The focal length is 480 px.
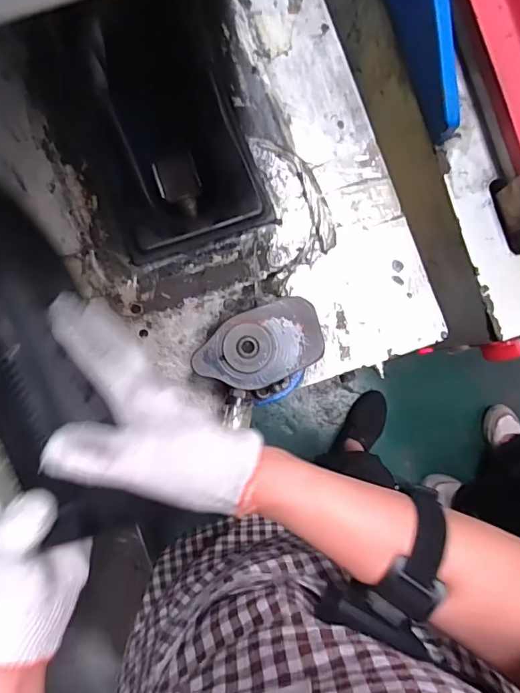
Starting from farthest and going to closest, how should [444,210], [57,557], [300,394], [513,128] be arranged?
[300,394] > [444,210] > [513,128] > [57,557]

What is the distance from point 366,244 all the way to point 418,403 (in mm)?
952

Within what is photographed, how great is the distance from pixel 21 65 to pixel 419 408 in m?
1.19

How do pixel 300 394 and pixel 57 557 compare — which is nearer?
pixel 57 557

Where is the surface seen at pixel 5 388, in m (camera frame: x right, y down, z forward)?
(-0.160, 0.026, 0.304)

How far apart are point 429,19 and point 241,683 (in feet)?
1.78

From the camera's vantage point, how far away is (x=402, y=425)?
1339mm

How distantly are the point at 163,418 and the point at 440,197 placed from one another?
1.271 ft

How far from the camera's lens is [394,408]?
1334 millimetres

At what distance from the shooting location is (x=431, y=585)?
0.29 meters

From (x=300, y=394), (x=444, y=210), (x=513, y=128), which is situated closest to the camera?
(x=513, y=128)

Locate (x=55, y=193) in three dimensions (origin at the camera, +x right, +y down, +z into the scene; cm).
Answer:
(-20.5, -15.2, 48.2)

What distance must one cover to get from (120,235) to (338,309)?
9.01 inches

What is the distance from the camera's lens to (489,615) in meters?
0.29

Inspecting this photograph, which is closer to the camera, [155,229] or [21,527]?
[21,527]

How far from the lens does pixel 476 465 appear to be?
1.35 m

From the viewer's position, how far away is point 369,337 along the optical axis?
488 mm

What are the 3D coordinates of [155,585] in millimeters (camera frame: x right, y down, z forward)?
(-132, 302, 610)

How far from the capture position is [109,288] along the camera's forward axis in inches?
18.81

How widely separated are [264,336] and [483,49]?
0.36m

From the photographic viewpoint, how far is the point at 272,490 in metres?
0.30

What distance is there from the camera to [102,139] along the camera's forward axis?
479mm

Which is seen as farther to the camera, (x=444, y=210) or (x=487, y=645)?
(x=444, y=210)
